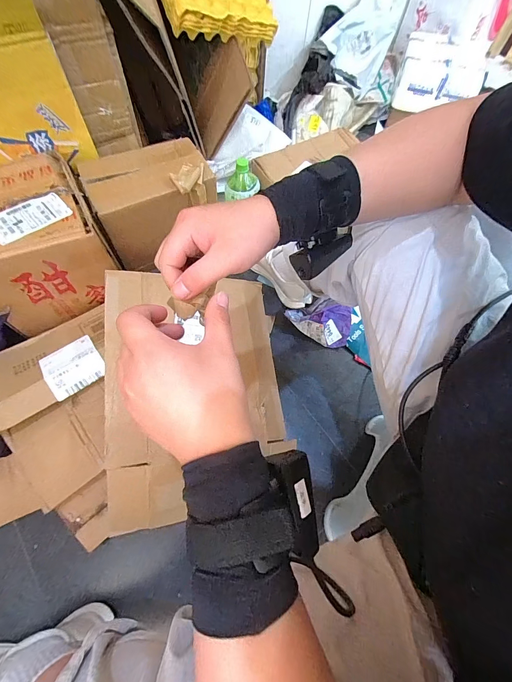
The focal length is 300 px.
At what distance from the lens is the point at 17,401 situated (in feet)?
1.801

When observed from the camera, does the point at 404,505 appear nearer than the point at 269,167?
Yes

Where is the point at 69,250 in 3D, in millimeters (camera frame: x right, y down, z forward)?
(-351, -170, 562)

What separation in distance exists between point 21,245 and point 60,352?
8.23 inches

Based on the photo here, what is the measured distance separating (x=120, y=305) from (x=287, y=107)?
1006 mm

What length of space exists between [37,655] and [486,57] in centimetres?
199.7

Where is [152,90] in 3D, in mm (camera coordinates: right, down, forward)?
(-329, -800, 954)

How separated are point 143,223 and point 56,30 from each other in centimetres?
36.5

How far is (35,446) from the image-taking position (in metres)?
0.554

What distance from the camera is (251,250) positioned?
0.262 m

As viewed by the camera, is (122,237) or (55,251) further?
(122,237)

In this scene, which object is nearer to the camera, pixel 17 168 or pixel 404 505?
pixel 404 505

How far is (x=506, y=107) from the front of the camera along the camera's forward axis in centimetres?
26.0

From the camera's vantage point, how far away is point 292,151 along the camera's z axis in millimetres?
900

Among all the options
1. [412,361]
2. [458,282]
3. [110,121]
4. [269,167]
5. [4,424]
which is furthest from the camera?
[269,167]

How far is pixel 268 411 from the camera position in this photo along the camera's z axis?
61.9cm

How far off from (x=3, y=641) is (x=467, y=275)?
92.6 cm

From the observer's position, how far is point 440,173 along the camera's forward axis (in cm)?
30.5

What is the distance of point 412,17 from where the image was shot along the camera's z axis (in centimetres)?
106.1

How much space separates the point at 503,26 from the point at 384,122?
44.4cm

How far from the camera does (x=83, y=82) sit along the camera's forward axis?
64.3cm

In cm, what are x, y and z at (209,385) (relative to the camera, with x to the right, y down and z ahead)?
(-3.0, 3.0, 19.7)

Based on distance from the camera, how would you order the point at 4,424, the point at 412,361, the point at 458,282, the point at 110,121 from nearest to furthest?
the point at 458,282, the point at 412,361, the point at 4,424, the point at 110,121
